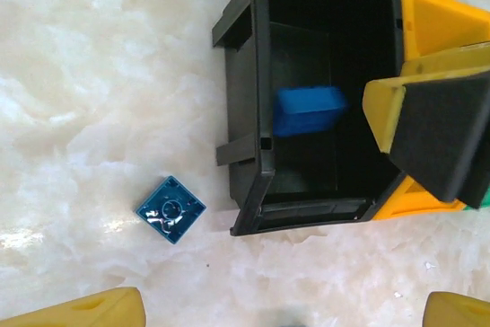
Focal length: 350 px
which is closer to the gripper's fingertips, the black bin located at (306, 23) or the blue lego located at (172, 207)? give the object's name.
the blue lego
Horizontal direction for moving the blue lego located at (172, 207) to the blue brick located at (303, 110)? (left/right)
right
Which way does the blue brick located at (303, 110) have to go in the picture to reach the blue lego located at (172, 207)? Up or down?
down
